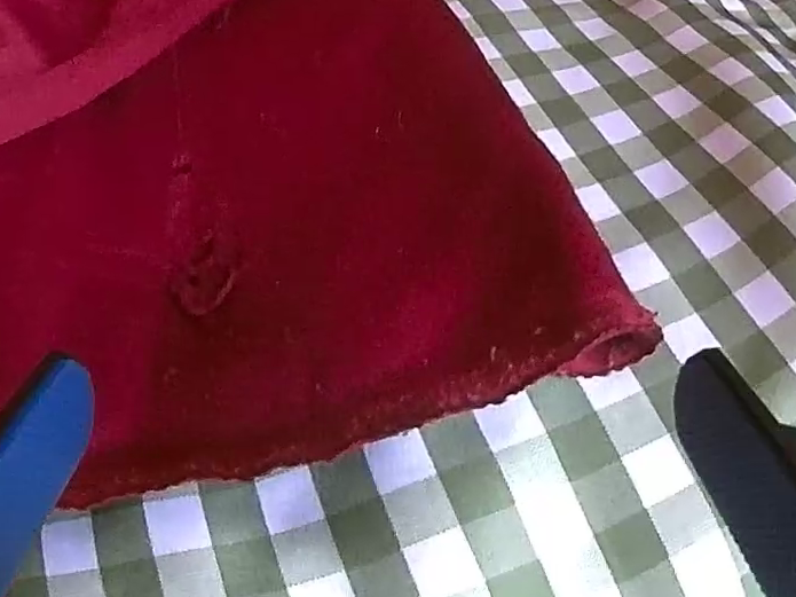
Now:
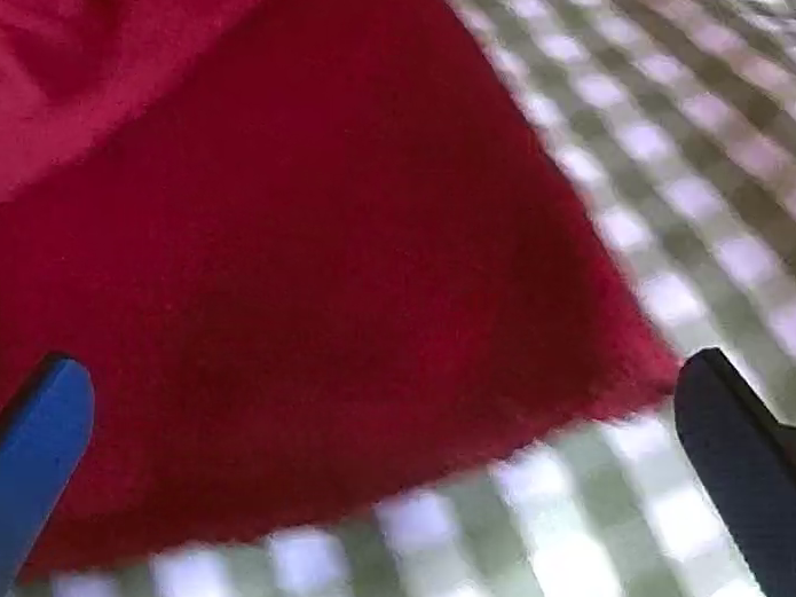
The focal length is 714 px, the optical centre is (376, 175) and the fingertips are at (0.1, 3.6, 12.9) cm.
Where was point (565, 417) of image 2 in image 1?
[545, 368]
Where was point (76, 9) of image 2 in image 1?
out of view
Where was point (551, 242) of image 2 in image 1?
[531, 210]
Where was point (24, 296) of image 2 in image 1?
[13, 244]
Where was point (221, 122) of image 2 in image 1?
[213, 91]
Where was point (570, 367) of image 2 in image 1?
[550, 322]
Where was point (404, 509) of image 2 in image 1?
[390, 450]
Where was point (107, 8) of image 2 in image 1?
out of view
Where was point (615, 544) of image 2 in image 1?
[592, 493]
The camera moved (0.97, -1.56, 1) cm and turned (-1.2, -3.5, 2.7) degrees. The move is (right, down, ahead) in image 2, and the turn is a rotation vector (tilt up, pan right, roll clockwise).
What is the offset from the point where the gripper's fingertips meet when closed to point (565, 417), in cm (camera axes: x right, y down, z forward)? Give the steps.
In image 1: (545, 368)
Lens distortion: too large to triangulate
Depth ≈ 16.4 cm
Right of the camera ≈ 4.6 cm
Down from the camera ≈ 6.0 cm
From the fingertips = (right, down, depth) - fingertips = (4.6, 6.0, 16.4) - (0.1, 3.6, 12.9) = (4.5, 2.4, 3.5) cm
Between the fingers? no
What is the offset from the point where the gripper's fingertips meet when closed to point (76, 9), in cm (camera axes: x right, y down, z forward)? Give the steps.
In image 1: out of view, so can't triangulate
Depth ≈ 30.4 cm
Right of the camera ≈ -14.0 cm
Down from the camera ≈ -7.7 cm
From the fingertips = (right, down, depth) - fingertips = (-14.0, -7.7, 30.4) - (0.1, 3.6, 12.9) = (-14.1, -11.3, 17.5) cm
Between the fingers? no
